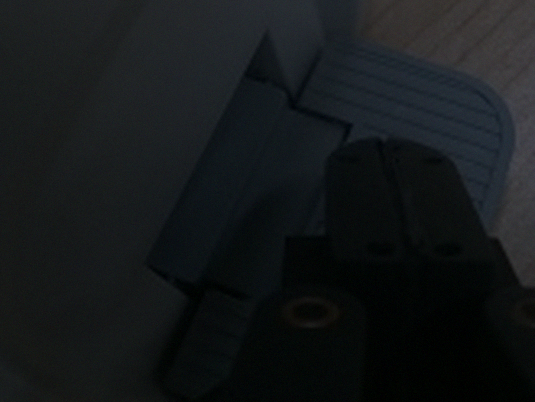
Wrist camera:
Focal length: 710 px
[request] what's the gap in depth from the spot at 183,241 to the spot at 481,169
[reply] about 0.020 metres
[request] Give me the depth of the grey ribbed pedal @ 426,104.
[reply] about 0.120 metres
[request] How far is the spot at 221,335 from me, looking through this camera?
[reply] about 0.095 metres
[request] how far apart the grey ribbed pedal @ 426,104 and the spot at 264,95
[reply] about 0.030 metres
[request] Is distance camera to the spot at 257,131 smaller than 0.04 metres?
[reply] no
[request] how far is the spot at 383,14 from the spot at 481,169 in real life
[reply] about 0.043 metres
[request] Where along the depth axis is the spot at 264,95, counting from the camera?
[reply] about 0.108 metres
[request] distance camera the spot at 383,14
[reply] about 0.142 metres
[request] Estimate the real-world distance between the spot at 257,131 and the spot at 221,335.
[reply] about 0.030 metres
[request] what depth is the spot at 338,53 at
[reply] about 0.127 metres
